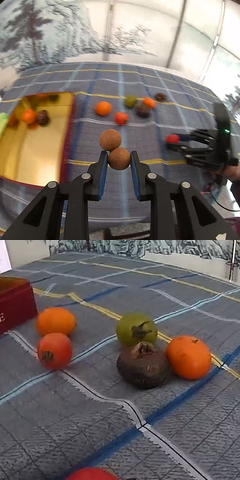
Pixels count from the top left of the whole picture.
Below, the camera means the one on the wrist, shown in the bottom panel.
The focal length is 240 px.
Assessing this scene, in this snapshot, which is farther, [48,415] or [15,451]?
[48,415]

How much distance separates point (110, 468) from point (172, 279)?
0.415 m

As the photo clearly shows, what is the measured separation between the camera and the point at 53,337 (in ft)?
0.654

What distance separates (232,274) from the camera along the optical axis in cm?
62.6

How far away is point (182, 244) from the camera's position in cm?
66.2

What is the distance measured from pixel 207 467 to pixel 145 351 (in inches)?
3.76

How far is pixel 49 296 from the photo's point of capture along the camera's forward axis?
359 mm

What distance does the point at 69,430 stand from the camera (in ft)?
0.451

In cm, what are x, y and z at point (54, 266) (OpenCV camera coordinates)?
(-16.4, -25.8, 59.9)

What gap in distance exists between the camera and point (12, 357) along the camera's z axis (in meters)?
0.229

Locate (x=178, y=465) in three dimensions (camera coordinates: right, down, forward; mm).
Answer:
(36, 60, 129)

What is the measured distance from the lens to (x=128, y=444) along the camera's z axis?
0.142 meters

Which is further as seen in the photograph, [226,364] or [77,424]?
[226,364]

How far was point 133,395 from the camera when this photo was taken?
178 millimetres

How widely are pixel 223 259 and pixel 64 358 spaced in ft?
2.057

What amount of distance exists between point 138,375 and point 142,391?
0.013m

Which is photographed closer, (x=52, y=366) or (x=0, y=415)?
(x=0, y=415)
